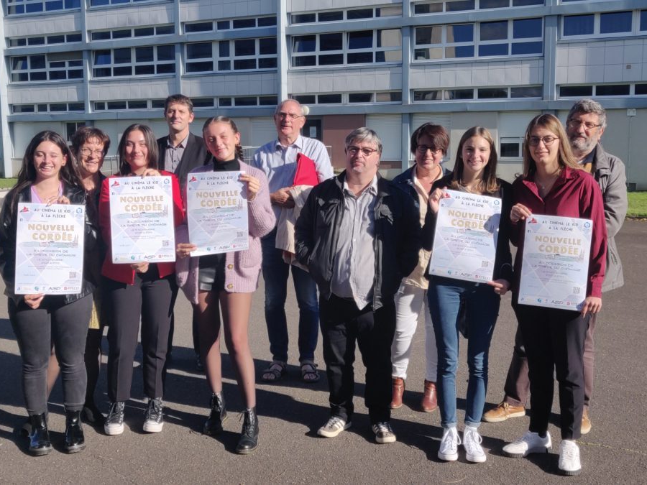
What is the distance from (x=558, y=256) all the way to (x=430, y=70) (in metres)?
29.0

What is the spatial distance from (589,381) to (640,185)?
26.8 m

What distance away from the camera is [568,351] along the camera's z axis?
4.03m

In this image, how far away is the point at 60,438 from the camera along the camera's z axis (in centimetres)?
452

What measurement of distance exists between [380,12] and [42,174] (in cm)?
3027

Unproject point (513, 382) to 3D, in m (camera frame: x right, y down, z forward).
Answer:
(1.35, 1.00, 4.87)

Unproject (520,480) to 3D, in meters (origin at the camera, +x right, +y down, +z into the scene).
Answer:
(1.11, 1.35, 3.87)

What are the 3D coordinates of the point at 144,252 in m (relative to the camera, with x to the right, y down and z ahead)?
(-1.14, 0.06, 4.34)

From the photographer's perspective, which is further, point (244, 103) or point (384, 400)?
point (244, 103)

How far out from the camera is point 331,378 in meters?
4.59

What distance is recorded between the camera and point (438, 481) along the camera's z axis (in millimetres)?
3865

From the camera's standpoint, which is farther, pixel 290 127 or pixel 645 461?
pixel 290 127

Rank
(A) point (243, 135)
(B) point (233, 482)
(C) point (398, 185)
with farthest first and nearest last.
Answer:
(A) point (243, 135) → (C) point (398, 185) → (B) point (233, 482)

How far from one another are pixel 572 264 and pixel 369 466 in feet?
5.52

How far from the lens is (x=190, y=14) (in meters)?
35.6

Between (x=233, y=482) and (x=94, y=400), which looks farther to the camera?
(x=94, y=400)

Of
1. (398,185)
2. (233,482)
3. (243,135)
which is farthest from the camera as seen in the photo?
(243,135)

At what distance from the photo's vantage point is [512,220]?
414 centimetres

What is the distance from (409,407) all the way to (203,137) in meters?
2.48

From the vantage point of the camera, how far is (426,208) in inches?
194

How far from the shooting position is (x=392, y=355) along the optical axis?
514 cm

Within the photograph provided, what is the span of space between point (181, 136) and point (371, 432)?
8.98 feet

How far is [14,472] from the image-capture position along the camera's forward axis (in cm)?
401
